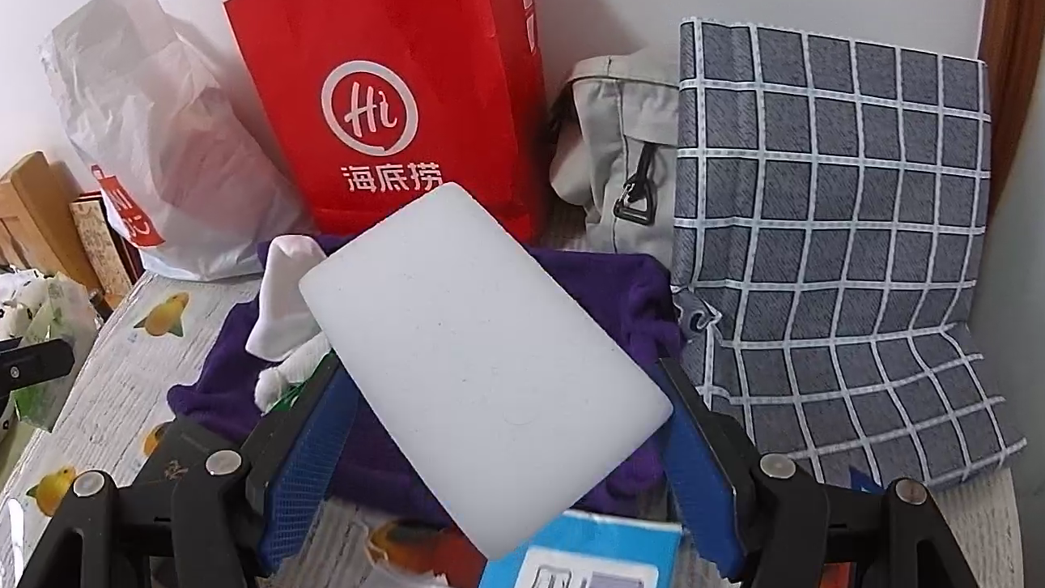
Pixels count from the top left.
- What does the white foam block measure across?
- About 4.8 centimetres.
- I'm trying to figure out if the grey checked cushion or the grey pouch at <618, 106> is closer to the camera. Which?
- The grey checked cushion.
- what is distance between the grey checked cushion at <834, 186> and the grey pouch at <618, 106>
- About 16.6 centimetres.
